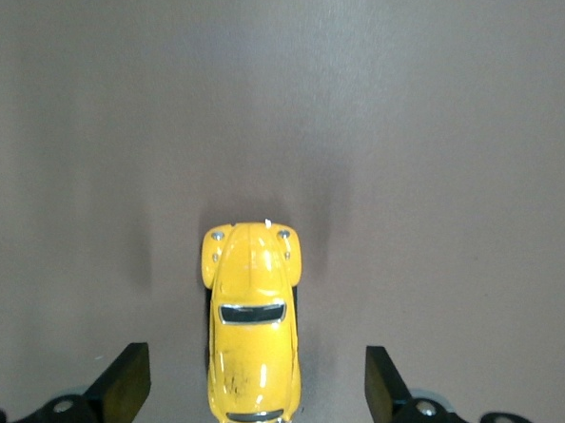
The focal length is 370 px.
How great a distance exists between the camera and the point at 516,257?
201 millimetres

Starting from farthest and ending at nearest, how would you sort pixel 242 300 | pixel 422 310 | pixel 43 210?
pixel 422 310, pixel 43 210, pixel 242 300

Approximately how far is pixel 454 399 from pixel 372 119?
164 mm

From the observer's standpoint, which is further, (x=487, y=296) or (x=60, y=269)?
(x=487, y=296)

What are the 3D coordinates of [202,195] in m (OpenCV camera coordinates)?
(-0.040, -0.008, 0.183)

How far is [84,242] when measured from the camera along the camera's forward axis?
0.179m

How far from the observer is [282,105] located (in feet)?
0.601

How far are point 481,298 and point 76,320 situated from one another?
214mm

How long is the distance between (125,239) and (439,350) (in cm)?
17.8

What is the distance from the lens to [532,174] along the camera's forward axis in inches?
7.81

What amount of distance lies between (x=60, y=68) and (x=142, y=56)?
3.8cm

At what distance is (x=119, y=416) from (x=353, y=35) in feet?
0.626

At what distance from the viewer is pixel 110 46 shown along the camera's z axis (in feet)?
0.569

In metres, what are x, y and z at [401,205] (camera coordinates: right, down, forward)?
(0.063, -0.003, 0.193)

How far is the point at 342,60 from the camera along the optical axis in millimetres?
184

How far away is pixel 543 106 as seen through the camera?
0.196m

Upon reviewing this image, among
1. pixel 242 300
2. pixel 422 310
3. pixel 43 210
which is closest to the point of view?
pixel 242 300

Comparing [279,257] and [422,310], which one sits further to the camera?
[422,310]

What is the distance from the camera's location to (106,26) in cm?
17.3

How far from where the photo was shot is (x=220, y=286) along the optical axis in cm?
15.8

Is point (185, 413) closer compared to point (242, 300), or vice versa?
point (242, 300)

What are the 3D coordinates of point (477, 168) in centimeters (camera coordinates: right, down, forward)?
(10.4, -2.3, 19.5)

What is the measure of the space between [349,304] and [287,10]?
0.152 meters
